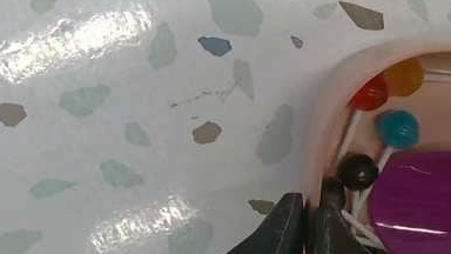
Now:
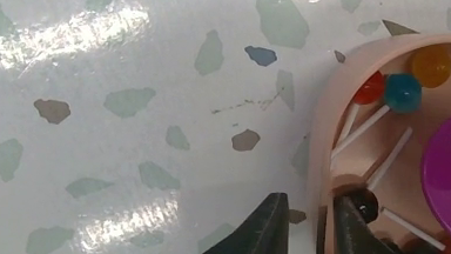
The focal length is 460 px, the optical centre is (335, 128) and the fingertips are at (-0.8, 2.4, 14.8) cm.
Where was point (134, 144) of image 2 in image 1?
[93, 142]
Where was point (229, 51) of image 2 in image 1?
[182, 43]
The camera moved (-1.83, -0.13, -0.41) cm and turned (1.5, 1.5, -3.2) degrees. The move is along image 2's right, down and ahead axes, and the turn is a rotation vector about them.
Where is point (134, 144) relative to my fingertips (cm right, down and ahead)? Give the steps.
Same point in image 1: (93, 142)
Lens distortion: small
Without the rotation = (93, 142) rotated by (-1.5, -1.5, 3.2) degrees = (76, 140)
Disparity in x = 76 - 134 = -58 px
Pixels from centre = 76 - 335 = -259 px
Depth = (focal length * move right - pixels from centre * move ahead) / disparity = (460 * (-1.83) - (-259) * (-0.41)) / (-58) = (-841.8 - 106.19) / (-58) = -947.99 / (-58) = 16.3 cm
Right of the camera = (x - centre x) * depth / focal length = (134 - 335) * 16.3 / 460 = -7.1 cm
Down from the camera = (y - centre y) * depth / focal length = (144 - 128) * 16.3 / 460 = 0.6 cm
Offset = (right, down, depth) - fingertips = (-7.1, 0.6, 16.3) - (-0.8, 2.4, 14.8) = (-6.3, -1.8, 1.5) cm
Is that point where the fingertips would close? no
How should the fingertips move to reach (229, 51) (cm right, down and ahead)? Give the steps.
Same point in image 1: (182, 43)
Lens distortion: small
Without the rotation = (182, 43) rotated by (-1.5, -1.5, 3.2) degrees = (174, 46)
Disparity in x = 174 - 229 = -55 px
Pixels from centre = 174 - 335 = -161 px
Depth = (focal length * move right - pixels from centre * move ahead) / disparity = (460 * (-1.83) - (-161) * (-0.41)) / (-55) = (-841.8 - 66.01) / (-55) = -907.81 / (-55) = 16.5 cm
Right of the camera = (x - centre x) * depth / focal length = (229 - 335) * 16.5 / 460 = -3.8 cm
Down from the camera = (y - centre y) * depth / focal length = (51 - 128) * 16.5 / 460 = -2.8 cm
Offset = (right, down, depth) - fingertips = (-3.8, -2.8, 16.5) - (-0.8, 2.4, 14.8) = (-3.0, -5.2, 1.7) cm
Is that point where the fingertips would close? no
